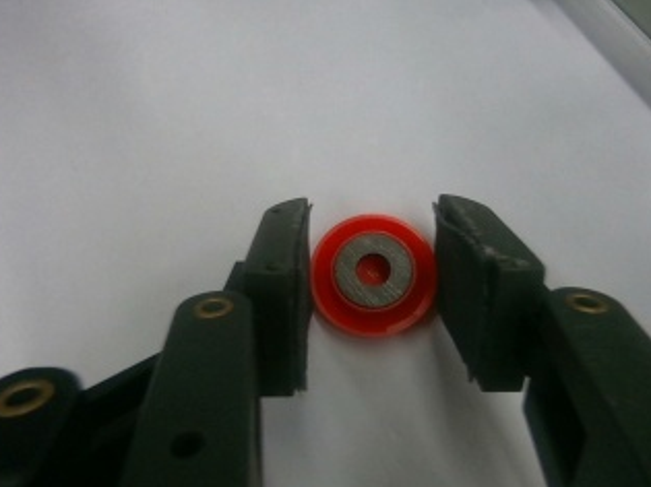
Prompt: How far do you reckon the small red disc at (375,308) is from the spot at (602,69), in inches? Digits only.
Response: 3.7

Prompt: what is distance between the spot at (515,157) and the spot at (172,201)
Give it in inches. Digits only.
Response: 3.6

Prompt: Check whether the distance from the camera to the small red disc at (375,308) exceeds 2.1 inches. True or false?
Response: true

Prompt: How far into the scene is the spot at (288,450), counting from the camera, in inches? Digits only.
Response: 3.8

